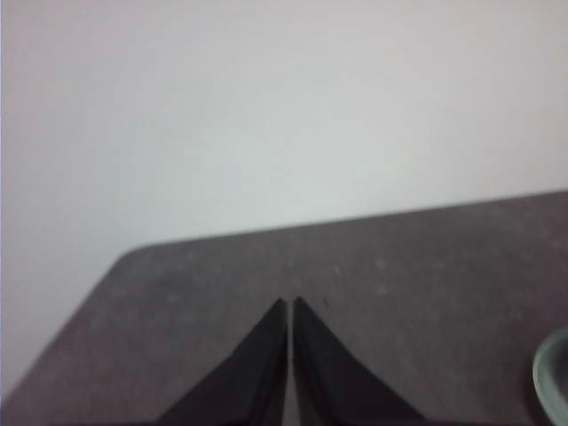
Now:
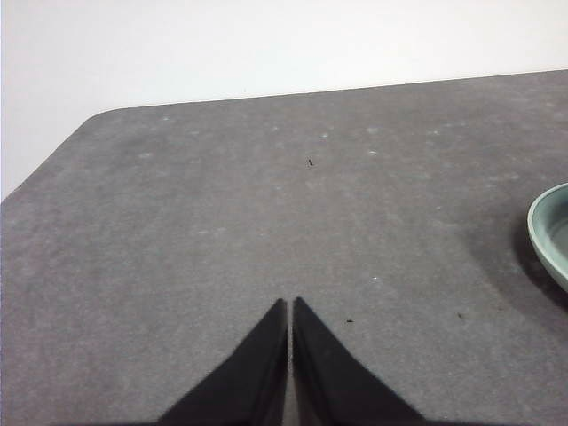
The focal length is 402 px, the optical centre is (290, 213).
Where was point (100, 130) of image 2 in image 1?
[131, 269]
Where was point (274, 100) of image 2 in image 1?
[289, 232]
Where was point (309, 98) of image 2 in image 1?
[320, 229]
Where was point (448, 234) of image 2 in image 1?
[460, 386]
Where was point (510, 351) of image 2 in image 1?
out of view
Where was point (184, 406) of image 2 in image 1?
on the gripper
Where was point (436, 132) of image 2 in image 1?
[441, 266]
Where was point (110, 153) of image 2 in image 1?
[140, 296]
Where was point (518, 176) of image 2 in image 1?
[523, 315]
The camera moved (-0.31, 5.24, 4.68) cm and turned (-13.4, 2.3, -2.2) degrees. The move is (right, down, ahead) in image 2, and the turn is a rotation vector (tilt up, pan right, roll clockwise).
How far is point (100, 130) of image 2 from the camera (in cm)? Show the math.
In image 1: (131, 269)
Lens distortion: small
With the camera's turn undone = (131, 269) rotated by (13.4, -2.3, 2.2) degrees = (112, 168)
Shift in y = 168 - 130 = 38 px
Pixels from centre = 168 - 213 = -45 px
Depth = (focal length · move down - pixels from centre · move ahead) / shift = (402 · 5.24 - (-45) · 4.68) / 38 = (2106.48 - (-210.6)) / 38 = 2317.08 / 38 = 61.0 cm
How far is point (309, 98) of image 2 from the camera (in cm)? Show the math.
In image 1: (320, 229)
Lens distortion: small
With the camera's turn undone = (320, 229) rotated by (13.4, -2.3, 2.2) degrees = (305, 135)
Shift in y = 135 - 98 = 37 px
Pixels from centre = 135 - 213 = -78 px
Depth = (focal length · move down - pixels from centre · move ahead) / shift = (402 · 5.24 - (-78) · 4.68) / 37 = (2106.48 - (-365.04)) / 37 = 2471.52 / 37 = 66.8 cm
